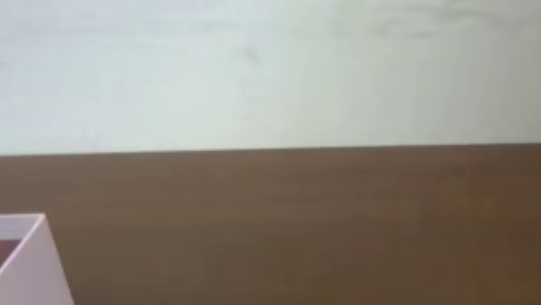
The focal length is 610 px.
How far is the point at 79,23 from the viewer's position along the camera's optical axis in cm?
61.4

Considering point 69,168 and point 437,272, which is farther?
point 69,168

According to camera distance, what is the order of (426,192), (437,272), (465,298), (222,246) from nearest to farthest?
(465,298) < (437,272) < (222,246) < (426,192)

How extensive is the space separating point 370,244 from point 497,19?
26.6 centimetres

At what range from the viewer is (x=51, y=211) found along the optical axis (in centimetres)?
55.2

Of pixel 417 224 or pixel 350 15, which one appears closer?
pixel 417 224

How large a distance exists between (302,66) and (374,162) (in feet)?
0.386

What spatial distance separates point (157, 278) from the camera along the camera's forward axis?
442 millimetres

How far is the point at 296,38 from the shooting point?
0.594m

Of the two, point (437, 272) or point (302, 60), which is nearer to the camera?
point (437, 272)

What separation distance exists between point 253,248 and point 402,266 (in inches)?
4.52

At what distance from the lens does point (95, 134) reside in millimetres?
657

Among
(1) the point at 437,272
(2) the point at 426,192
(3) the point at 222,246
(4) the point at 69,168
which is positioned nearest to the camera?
(1) the point at 437,272

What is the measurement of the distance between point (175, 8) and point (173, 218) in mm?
203

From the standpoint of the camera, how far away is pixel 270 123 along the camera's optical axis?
0.631m

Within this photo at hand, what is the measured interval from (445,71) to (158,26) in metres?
0.277

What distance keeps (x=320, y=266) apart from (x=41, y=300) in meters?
0.185

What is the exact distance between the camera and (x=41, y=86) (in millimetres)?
642

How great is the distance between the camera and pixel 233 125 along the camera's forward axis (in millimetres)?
636

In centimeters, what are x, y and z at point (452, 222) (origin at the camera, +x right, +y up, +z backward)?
(14.7, -5.6, -47.1)

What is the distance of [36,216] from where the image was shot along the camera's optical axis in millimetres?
342

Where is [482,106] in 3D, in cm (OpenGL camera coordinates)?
(21.6, 4.7, -59.7)

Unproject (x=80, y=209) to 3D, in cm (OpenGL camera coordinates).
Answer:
(-15.9, -5.0, -54.8)
